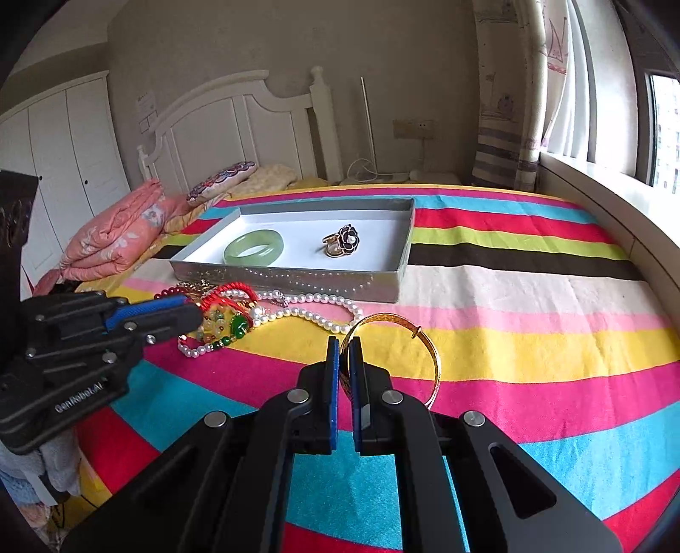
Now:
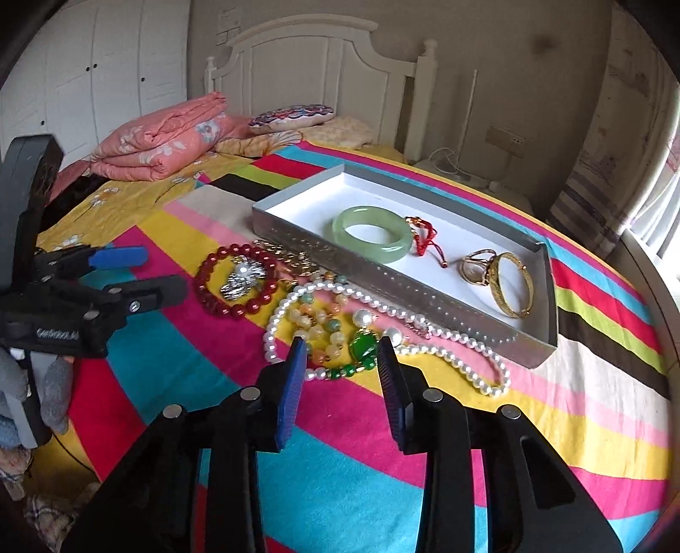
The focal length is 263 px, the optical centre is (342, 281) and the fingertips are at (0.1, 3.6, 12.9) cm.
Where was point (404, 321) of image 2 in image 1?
[269, 299]
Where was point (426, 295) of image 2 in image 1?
[288, 276]
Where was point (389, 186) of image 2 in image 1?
[276, 211]
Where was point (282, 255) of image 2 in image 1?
[191, 286]
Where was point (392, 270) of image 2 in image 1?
[265, 268]
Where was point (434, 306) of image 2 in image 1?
[293, 282]
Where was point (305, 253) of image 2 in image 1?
[206, 279]
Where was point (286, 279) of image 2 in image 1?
[194, 300]
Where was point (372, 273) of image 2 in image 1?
[249, 276]
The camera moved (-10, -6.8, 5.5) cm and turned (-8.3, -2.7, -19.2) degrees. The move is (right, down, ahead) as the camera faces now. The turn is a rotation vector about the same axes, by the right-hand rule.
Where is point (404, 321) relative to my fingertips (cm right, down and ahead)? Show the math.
Same point in image 1: (269, 299)
Lens distortion: small
Corrected for the turn = (269, 299) rotated by (8.3, 2.7, 19.2) degrees = (286, 239)
Shift in x = 286 - 404 = -118 px
Pixels from centre = 286 - 342 = -56 px
Depth = (focal length * move right - pixels from centre * move ahead) / shift = (263 * (-10) - (-56) * 5.5) / (-118) = (-2630 - (-308)) / (-118) = -2322 / (-118) = 19.7 cm
Right of the camera ~ 4.8 cm
Down from the camera ~ 3.1 cm
From the fingertips = (right, down, depth) - fingertips = (4.8, 3.1, 19.7) - (0.1, 3.6, 12.9) = (4.7, -0.5, 6.8) cm
Is that point where the fingertips would close? no
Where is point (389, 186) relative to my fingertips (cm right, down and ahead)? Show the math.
Same point in image 1: (276, 211)
Lens distortion: too large to triangulate
Estimated depth ~ 32.6 cm
Right of the camera ~ 6.2 cm
Down from the camera ~ -12.5 cm
From the fingertips = (right, down, depth) - fingertips = (6.2, -12.5, 32.6) - (0.1, 3.6, 12.9) = (6.1, -16.1, 19.7) cm
Is that point where the fingertips would close? no
